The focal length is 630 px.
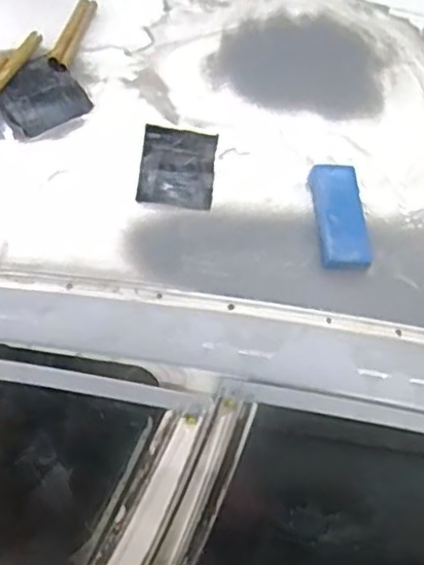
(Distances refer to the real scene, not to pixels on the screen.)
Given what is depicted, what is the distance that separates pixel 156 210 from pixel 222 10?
1.214 feet

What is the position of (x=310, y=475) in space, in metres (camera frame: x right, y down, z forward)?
(0.206, 0.406, 1.317)

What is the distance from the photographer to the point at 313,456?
4.418ft

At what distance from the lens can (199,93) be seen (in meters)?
0.874

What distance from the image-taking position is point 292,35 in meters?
0.958

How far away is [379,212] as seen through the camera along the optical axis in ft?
2.668

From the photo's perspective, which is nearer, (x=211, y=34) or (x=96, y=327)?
(x=96, y=327)

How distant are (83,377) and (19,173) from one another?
0.275m

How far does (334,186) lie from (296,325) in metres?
0.186

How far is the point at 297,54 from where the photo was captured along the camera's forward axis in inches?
36.96

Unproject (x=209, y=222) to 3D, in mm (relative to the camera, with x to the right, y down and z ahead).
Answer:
(-4, -70, 777)

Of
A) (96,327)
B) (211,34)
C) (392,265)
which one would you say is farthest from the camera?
(211,34)

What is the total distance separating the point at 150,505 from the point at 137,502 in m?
0.020

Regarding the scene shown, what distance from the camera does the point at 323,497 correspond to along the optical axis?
4.234 ft

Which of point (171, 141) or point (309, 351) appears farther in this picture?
point (171, 141)

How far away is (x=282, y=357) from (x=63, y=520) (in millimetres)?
606

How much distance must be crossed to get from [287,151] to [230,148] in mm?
73

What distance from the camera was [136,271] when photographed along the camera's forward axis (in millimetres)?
747

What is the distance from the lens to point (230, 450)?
75.8 centimetres

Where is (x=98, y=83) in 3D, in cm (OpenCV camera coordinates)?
(-15.3, -26.3, 86.9)

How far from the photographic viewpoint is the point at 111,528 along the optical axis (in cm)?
80.0

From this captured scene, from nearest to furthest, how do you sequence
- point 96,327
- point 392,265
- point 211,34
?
point 96,327 < point 392,265 < point 211,34

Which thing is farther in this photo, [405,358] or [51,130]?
[51,130]
